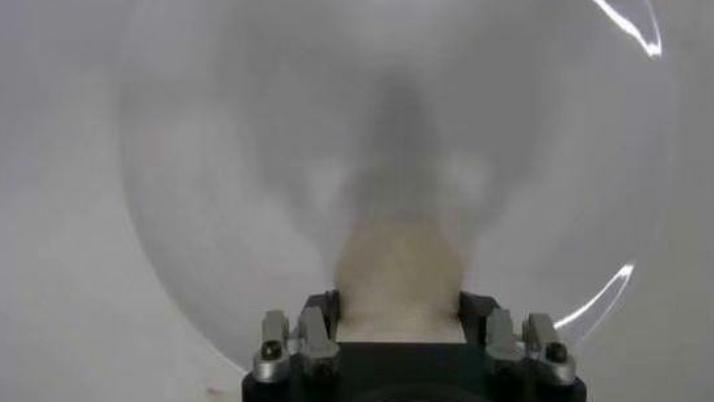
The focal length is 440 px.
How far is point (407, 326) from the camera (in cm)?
25.7
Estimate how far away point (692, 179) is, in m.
0.28
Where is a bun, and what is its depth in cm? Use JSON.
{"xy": [399, 273], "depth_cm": 25.4}
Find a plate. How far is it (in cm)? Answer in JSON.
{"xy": [218, 155], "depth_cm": 24.0}
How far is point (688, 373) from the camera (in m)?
0.29
